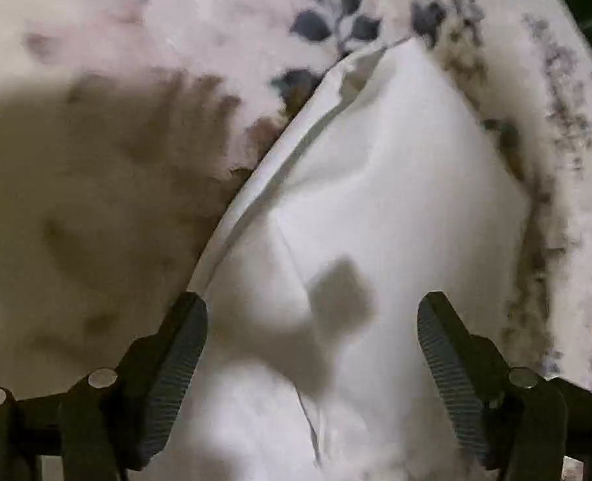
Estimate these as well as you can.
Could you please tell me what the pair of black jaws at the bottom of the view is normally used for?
Gripping and picking up objects
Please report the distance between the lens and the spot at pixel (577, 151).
Around 15.8 in
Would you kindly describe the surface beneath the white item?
It is a pale surface with a floral pattern that includes dark leaves.
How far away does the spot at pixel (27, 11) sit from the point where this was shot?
Around 4.4 in
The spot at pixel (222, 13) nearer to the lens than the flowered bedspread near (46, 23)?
Nope
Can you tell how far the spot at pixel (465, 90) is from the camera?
Around 10.3 in
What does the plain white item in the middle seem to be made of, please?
Fabric
